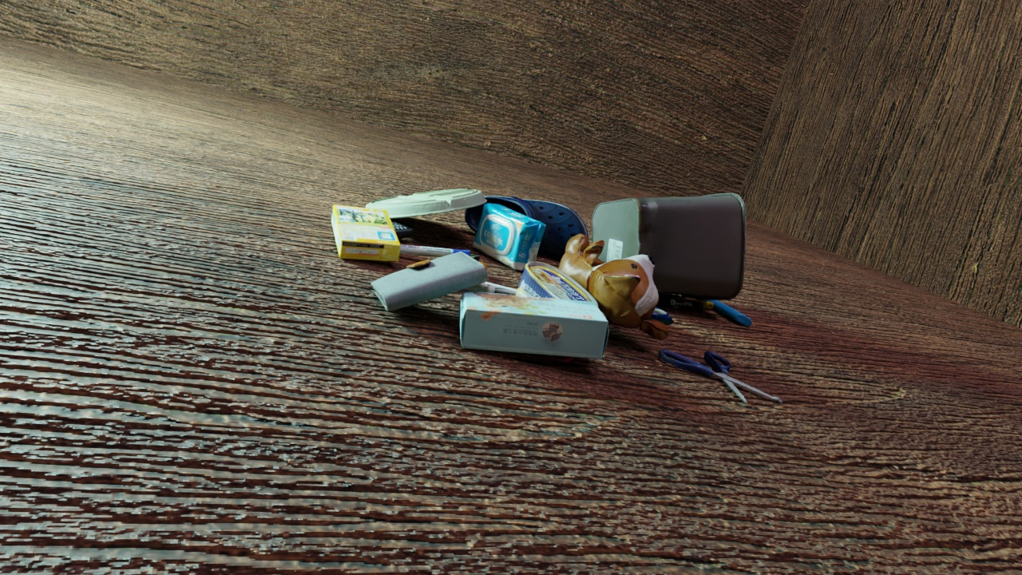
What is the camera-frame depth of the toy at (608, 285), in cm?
106.8
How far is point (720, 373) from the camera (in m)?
0.995
